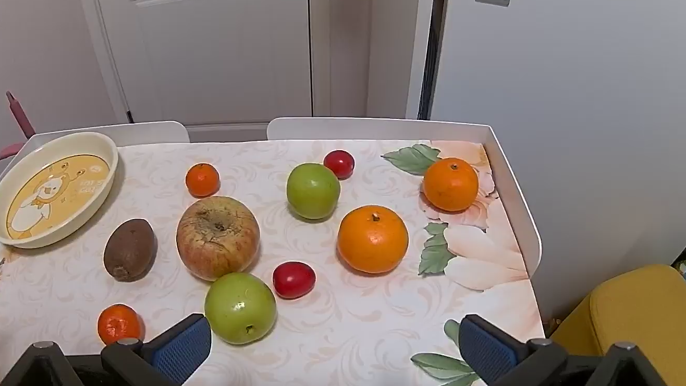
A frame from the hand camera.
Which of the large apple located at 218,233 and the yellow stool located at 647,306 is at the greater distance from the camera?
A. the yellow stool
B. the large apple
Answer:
A
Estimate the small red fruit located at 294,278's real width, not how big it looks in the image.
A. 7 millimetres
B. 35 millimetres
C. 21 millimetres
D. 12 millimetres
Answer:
B
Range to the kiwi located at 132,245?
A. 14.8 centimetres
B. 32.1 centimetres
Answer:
B
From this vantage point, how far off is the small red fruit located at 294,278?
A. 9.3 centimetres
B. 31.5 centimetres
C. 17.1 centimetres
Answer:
B
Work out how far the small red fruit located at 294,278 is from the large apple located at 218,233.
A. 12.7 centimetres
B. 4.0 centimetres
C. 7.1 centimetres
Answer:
C
